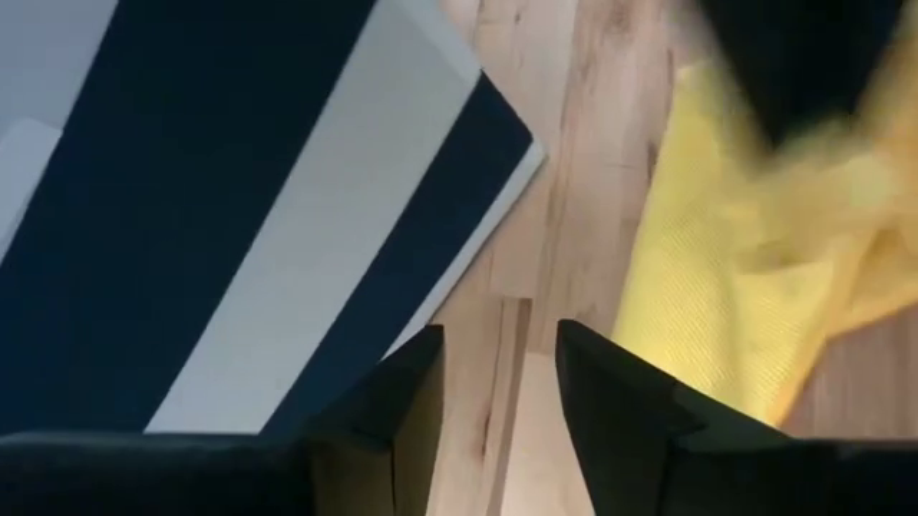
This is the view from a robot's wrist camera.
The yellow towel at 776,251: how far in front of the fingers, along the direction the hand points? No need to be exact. 10 centimetres
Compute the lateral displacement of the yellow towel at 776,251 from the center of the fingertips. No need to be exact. right by 13 centimetres
